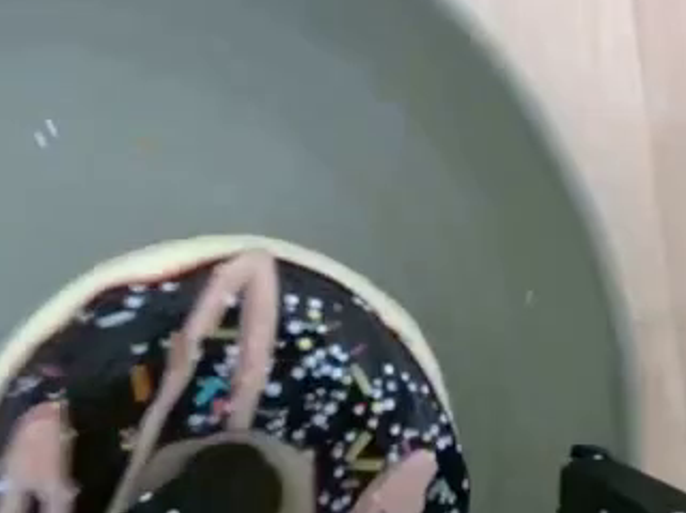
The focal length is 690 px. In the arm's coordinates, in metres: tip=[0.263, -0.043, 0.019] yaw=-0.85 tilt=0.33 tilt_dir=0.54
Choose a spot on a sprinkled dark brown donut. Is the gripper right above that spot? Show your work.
Sprinkled dark brown donut: at (227, 458)
Spot straight below the gripper: (403, 470)
Gap right in the image ≈ -0.026 m
Gap up in the image ≈ 0.003 m
Image right, in the arm's axes = (cos(yaw), sin(yaw)) = (cos(-0.85), sin(-0.85)) = (0.660, -0.751)
Image up, in the arm's axes = (-sin(yaw), cos(yaw)) = (0.751, 0.660)
Move = gap right × image right + gap up × image up = -0.026 × (0.660, -0.751) + 0.003 × (0.751, 0.660) = (-0.015, 0.022) m
New position = tip + move = (0.263, -0.043) + (-0.015, 0.022) = (0.248, -0.021) m
Length of the move = √((-0.015)² + 0.022²) = 0.027 m
Lined up (within 0.02 m)? 0.027 ≥ 0.02, so no
